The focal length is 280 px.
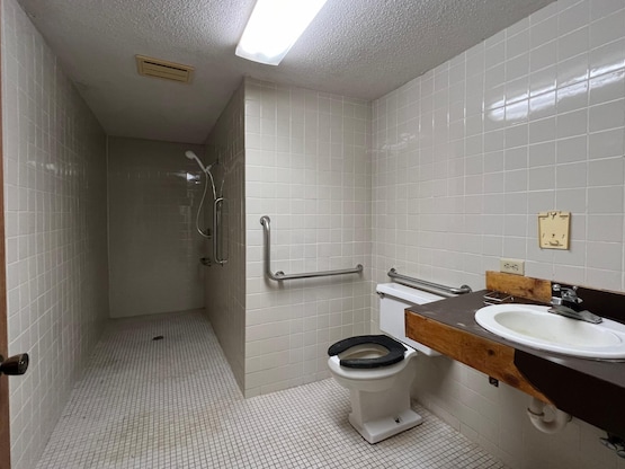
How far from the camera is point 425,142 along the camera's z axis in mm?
1846

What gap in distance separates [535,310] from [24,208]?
7.55 feet

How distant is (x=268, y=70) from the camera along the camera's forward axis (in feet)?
5.73

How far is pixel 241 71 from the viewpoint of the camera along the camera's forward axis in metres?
1.75

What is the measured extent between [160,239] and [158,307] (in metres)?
0.88

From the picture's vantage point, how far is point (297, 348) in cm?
203

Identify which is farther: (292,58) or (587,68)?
(292,58)

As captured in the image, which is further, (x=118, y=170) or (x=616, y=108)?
(x=118, y=170)

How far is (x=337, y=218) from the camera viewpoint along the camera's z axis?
2141 millimetres

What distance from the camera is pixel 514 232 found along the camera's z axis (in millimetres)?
1424

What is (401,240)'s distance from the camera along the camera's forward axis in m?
2.04

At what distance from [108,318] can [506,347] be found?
385 cm

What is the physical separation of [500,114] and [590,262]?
0.79 meters

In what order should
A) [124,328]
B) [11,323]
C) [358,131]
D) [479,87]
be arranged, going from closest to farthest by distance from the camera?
1. [11,323]
2. [479,87]
3. [358,131]
4. [124,328]

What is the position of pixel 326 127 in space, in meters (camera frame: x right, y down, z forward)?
(0.09, -0.79, 2.07)

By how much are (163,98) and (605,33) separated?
2.57 m

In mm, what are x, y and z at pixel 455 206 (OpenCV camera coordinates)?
(834, -162, 1679)

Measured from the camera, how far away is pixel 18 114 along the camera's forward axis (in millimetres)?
1157

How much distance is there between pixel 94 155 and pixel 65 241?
1.21 metres

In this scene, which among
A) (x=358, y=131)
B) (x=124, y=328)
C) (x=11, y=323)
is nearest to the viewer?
(x=11, y=323)

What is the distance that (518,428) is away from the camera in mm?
1385

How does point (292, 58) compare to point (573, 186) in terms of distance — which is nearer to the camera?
point (573, 186)

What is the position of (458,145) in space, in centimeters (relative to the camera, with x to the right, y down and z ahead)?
(84, -51, 165)
